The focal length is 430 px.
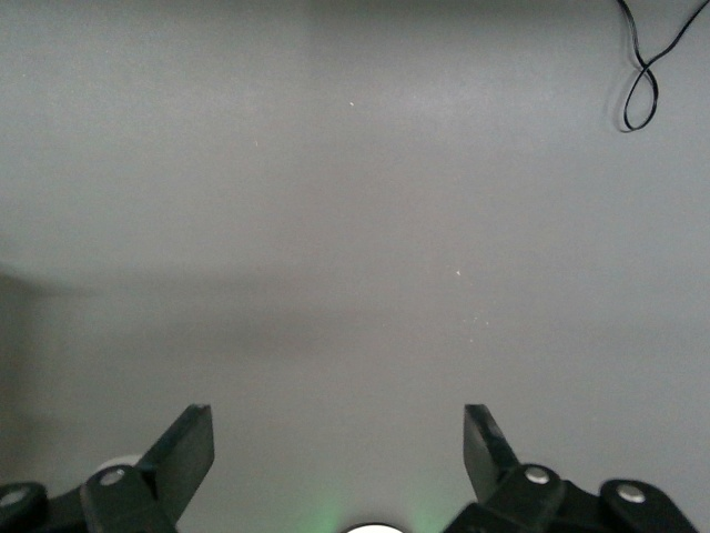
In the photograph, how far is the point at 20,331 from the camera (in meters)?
0.604

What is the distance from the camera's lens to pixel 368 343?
0.609 metres

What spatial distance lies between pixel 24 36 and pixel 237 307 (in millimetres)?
409

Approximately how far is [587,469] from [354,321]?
1.445ft

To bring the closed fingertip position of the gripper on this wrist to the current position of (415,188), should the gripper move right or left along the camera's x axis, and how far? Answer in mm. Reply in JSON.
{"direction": "right", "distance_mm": 85}

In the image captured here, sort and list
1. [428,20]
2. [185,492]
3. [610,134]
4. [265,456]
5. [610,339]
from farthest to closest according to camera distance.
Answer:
[265,456]
[610,339]
[610,134]
[428,20]
[185,492]

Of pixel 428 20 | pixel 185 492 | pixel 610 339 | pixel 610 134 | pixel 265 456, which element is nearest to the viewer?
pixel 185 492

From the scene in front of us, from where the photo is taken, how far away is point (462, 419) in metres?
0.641

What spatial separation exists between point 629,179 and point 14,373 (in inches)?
35.26

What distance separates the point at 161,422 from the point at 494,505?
2.182ft

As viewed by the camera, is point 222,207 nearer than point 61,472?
Yes

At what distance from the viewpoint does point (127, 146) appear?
537mm

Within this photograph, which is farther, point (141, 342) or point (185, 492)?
point (141, 342)

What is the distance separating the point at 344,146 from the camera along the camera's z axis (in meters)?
0.537

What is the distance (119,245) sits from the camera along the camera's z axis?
0.571 meters

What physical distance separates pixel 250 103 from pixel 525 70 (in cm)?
33.6

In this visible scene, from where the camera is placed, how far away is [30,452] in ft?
2.154

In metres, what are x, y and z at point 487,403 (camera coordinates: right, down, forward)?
(0.192, 0.201, 0.634)

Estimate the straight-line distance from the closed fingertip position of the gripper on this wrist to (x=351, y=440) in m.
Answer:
0.527

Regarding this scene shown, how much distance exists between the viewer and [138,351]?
61.2 cm

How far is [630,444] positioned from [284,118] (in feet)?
2.283

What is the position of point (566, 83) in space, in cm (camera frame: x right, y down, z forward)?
(25.4, -22.4, 51.8)

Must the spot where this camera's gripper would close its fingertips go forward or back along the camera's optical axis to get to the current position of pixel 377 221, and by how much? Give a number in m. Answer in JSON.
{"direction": "forward", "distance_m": 0.399}

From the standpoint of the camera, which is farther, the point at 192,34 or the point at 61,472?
the point at 61,472

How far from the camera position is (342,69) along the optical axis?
51.4 cm

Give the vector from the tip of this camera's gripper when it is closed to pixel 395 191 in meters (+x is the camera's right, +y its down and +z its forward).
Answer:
(0.059, -0.158, 0.389)

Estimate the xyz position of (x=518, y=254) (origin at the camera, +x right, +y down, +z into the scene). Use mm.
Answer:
(216, -18, 575)
